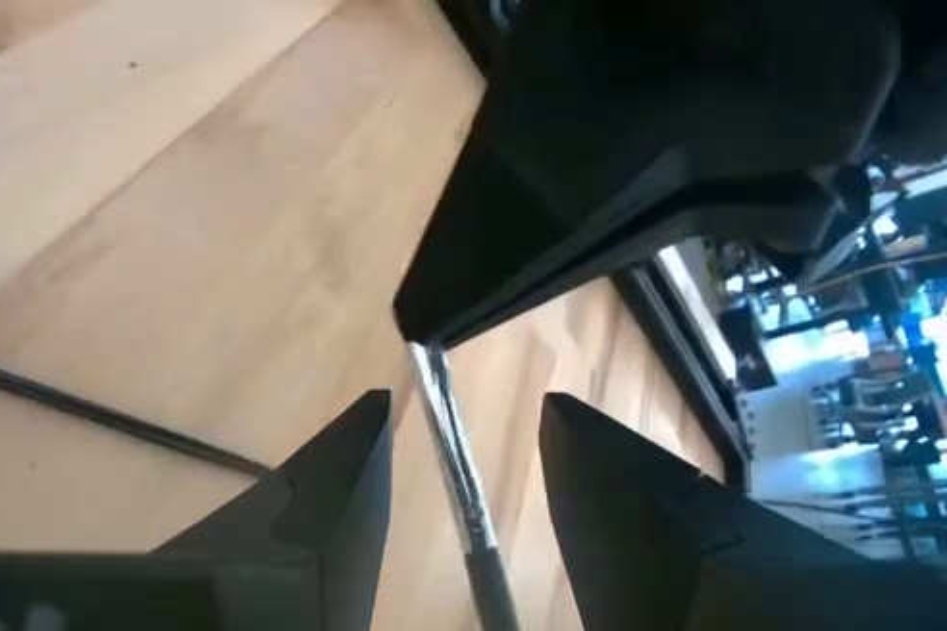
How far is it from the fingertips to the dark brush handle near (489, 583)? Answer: 24 mm
